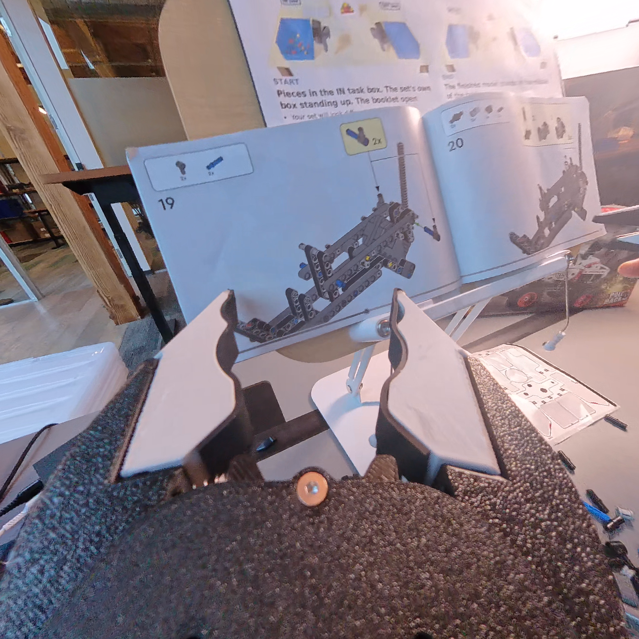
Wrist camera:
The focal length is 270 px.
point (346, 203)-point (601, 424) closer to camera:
Point (346, 203)
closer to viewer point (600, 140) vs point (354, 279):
Point (354, 279)
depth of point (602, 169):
44.3 cm
